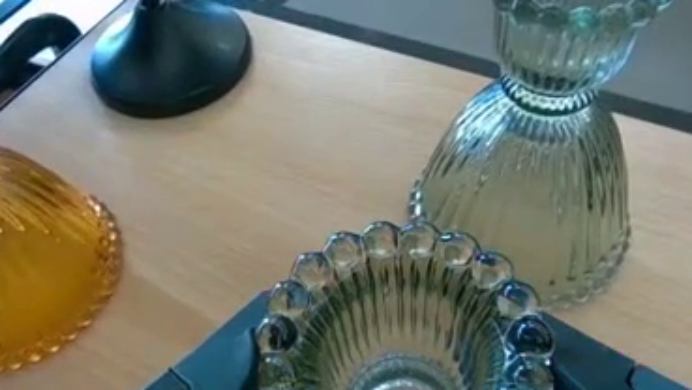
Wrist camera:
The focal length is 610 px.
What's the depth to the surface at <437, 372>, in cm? I'd estimate 9.4 centimeters.
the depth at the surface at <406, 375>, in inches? It's about 3.8 inches away.
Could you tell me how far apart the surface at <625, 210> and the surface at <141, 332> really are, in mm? About 151 millimeters apart.
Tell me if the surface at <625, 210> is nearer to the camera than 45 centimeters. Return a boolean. true
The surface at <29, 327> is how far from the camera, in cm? I'd say 17.9 centimeters.
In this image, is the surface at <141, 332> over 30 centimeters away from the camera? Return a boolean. false
